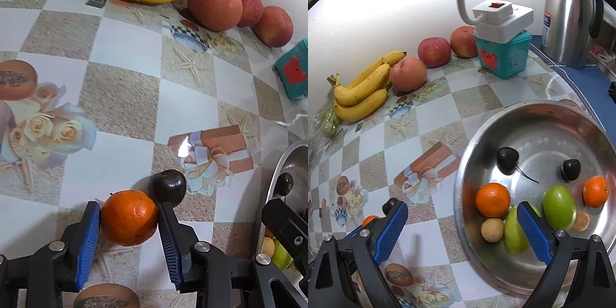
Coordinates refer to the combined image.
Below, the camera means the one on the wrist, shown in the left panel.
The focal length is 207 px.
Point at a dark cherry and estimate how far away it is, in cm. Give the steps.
Position in the image: (167, 184)
Edges: (149, 183), (186, 191)
Size in the image = sqrt((186 - 149)**2 + (191 - 183)**2) = 38 px
True size ~ 2.8 cm
Distance = focal length * true size / size in the image = 207 * 2.8 / 38 = 15.3 cm
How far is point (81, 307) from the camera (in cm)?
12.3
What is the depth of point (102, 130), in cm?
15.8
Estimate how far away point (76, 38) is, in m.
0.17
